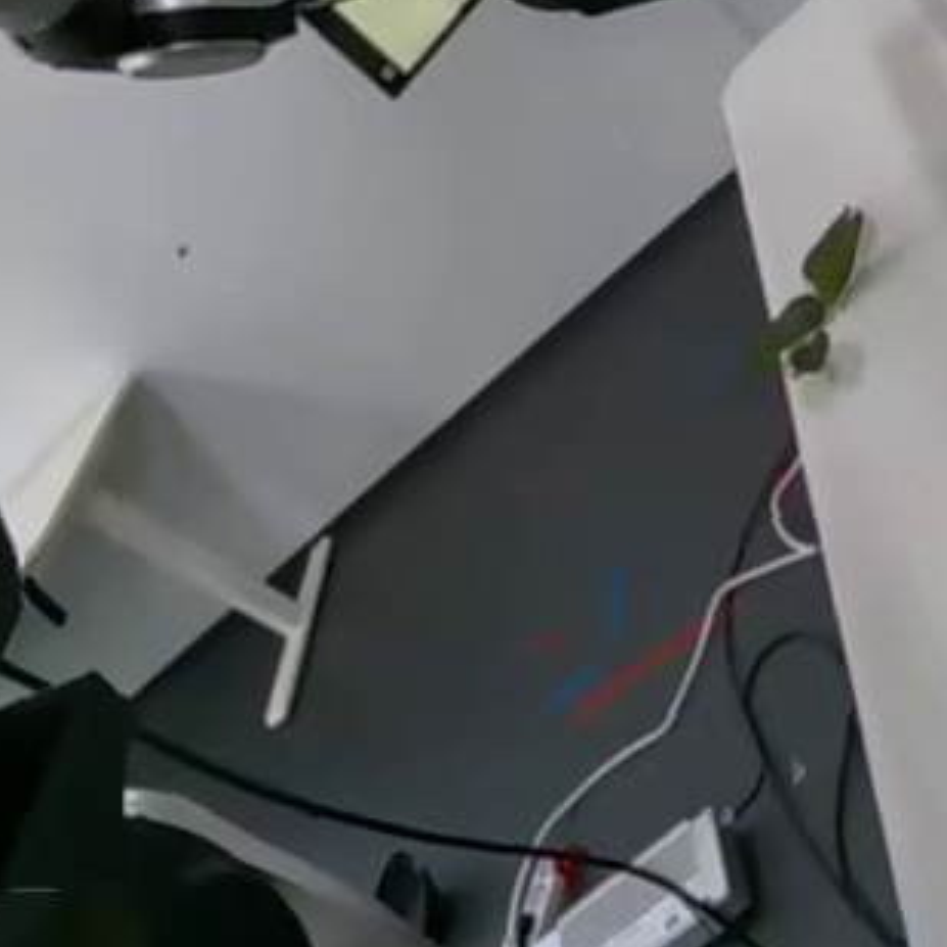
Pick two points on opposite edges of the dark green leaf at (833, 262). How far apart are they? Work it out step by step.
Actual size ≈ 5.7 cm
Opposite edges: (816, 293), (860, 216)
Apparent size = √((860 − 816)² + (293 − 216)²) = 89 px
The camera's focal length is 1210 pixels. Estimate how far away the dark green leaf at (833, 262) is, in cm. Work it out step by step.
Depth = focal length × actual size ÷ apparent size = 1210 × 5.7 ÷ 89 = 77.5 cm
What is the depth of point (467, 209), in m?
2.771
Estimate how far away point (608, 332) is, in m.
2.790
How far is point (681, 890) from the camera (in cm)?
149.5
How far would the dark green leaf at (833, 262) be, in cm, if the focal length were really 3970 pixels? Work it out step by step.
Depth = focal length × actual size ÷ apparent size = 3970 × 5.7 ÷ 89 = 254.3 cm
